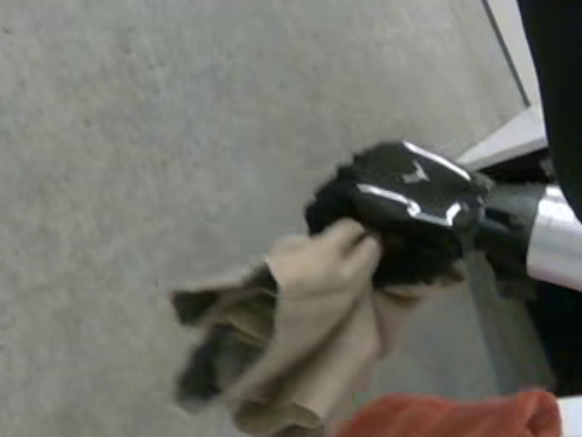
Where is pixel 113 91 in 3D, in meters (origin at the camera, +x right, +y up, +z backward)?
(-0.237, 0.170, -0.880)

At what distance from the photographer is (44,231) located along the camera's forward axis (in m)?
0.739

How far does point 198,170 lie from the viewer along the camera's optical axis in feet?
3.205

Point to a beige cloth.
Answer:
[302, 325]

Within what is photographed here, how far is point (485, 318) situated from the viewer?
1693mm

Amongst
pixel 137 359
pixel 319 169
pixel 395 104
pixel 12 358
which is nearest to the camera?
pixel 12 358

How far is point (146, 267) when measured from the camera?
85.2cm

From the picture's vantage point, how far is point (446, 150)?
181.2cm

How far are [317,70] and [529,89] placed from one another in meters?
1.432

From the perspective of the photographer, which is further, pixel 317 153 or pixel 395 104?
pixel 395 104

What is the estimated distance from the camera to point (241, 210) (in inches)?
40.78

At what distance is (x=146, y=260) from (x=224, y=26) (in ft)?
1.545

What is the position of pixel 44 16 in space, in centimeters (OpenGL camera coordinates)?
(-31.0, 25.3, -81.3)

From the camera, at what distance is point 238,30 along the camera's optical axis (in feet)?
3.798

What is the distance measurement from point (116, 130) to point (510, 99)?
1.949 metres

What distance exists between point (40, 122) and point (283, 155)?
0.487 m

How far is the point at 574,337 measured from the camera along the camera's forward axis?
1.814 m
